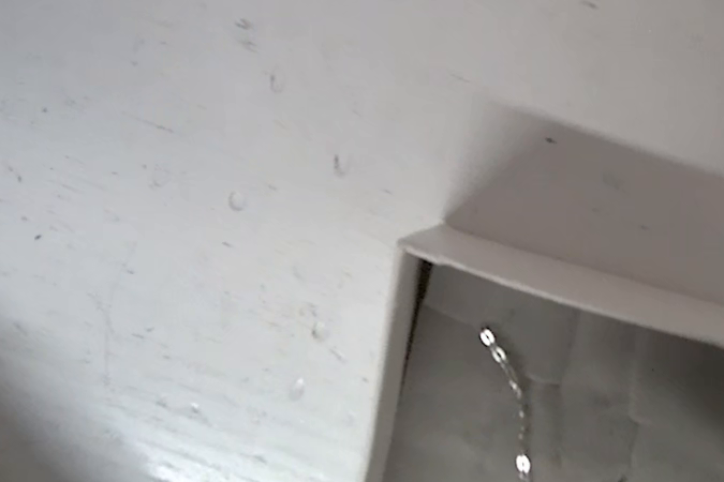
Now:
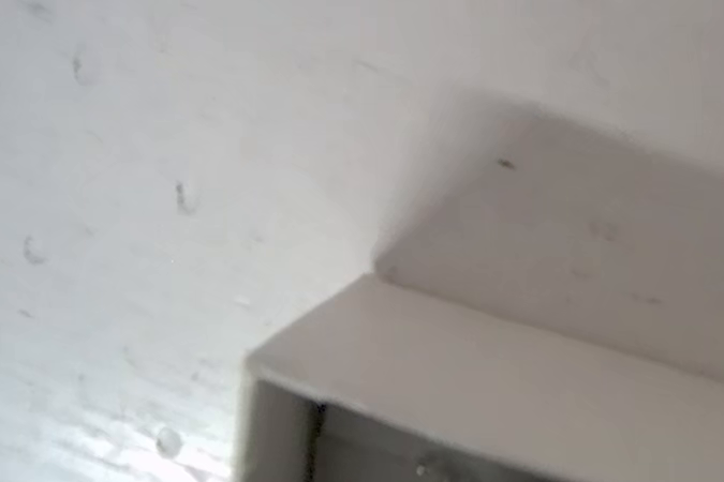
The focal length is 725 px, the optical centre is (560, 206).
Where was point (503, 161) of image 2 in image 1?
[547, 139]
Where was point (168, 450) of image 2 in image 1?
[319, 337]
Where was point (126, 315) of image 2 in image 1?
[295, 244]
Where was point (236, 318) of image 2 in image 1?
[369, 244]
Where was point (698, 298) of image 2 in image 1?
[672, 226]
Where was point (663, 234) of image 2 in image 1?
[648, 184]
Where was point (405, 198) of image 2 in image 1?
[483, 164]
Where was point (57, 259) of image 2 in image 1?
[250, 207]
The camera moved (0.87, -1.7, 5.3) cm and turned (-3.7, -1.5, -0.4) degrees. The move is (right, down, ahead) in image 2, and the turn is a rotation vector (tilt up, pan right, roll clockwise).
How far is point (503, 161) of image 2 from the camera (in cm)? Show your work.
Same point in image 1: (547, 139)
Lens distortion: small
Corrected for the turn = (547, 139) rotated by (3.7, 1.5, 0.4) degrees = (567, 91)
Disparity in y = 91 - 161 = -70 px
Pixels from centre = 91 - 206 = -115 px
Depth = (focal length * move down - pixels from centre * move ahead) / disparity = (725 * (-1.7) - (-115) * 5.3) / (-70) = (-1232.5 - (-609.5)) / (-70) = -623 / (-70) = 8.9 cm
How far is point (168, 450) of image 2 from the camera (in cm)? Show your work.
Same point in image 1: (319, 337)
Lens distortion: small, but non-square pixels can throw off triangulation
Estimated depth: about 10.3 cm
